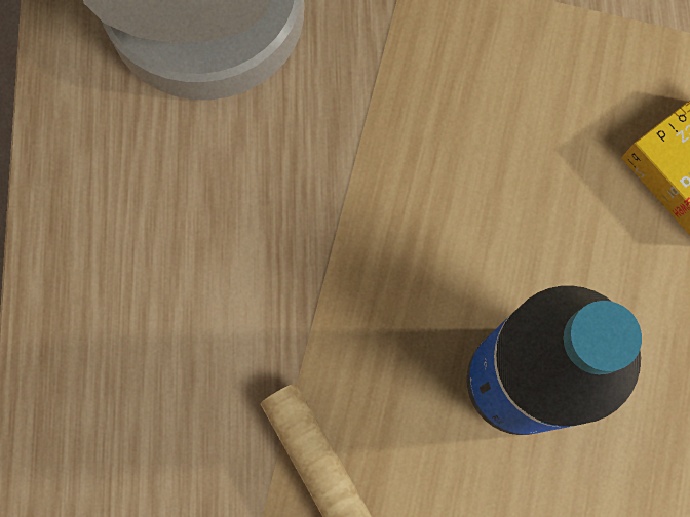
whats closer to the camera the bottle at <557, 362> or the spot at <80, 227>
Reply in plain English.
In the comparison between the bottle at <557, 362> and the spot at <80, 227>, the closer to the camera is the bottle at <557, 362>.

whats closer to the camera the spot at <510, 337> or the spot at <529, 227>
Reply in plain English.
In the comparison between the spot at <510, 337> and the spot at <529, 227>, the closer to the camera is the spot at <510, 337>.

whats closer to the camera the spot at <516, 393> or the spot at <596, 193>
Reply in plain English.
In the comparison between the spot at <516, 393> and the spot at <596, 193>, the closer to the camera is the spot at <516, 393>.

How far does the camera sit from the spot at <470, 376>? Reply in plain English.
Looking through the camera, the spot at <470, 376> is about 517 millimetres away.

What's the straight distance from the spot at <80, 227> over to the bottle at <557, 362>? Reply in plain English.
The estimated distance from the bottle at <557, 362> to the spot at <80, 227> is 331 millimetres.

What's the camera's distance to the spot at <301, 44>? Reply in plain English.
The camera is separated from the spot at <301, 44> by 593 millimetres.

